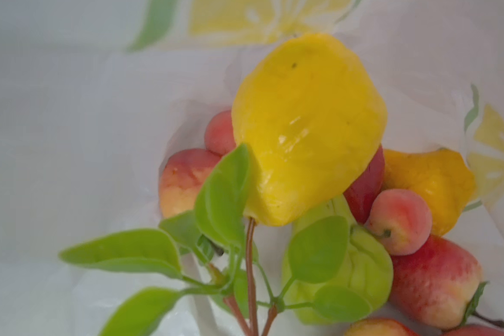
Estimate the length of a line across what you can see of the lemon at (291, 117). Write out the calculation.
Actual size ≈ 5.6 cm
Edge pixels: (260, 63), (336, 195)
Size in pixels = √((336 − 260)² + (195 − 63)²) = 152 px
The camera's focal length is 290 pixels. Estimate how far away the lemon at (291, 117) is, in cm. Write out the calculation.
Depth = focal length × actual size / size in pixels = 290 × 5.6 / 152 = 10.7 cm
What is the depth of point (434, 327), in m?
0.199
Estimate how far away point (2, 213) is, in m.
0.191
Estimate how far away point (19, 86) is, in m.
0.240
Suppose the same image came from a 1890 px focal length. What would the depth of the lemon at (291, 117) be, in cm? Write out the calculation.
Depth = focal length × actual size / size in pixels = 1890 × 5.6 / 152 = 69.6 cm
